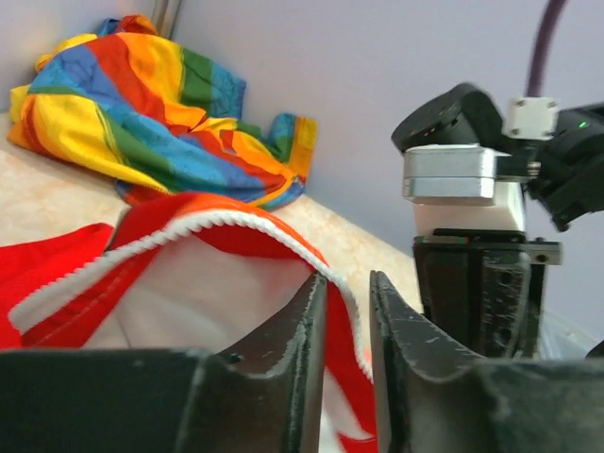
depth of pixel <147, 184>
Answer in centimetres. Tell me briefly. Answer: Pixel <147, 184> has a depth from the camera of 45.9 cm.
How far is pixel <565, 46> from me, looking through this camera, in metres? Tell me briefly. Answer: The camera is separated from pixel <565, 46> by 0.543 m.
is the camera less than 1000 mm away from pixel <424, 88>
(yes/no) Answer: yes
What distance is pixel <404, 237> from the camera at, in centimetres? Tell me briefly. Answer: The camera sees pixel <404, 237> at a depth of 73.0 cm.
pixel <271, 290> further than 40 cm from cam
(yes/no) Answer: no
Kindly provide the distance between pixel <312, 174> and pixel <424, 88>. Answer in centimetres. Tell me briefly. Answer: The vector from pixel <312, 174> to pixel <424, 88> has a length of 24.1 cm.
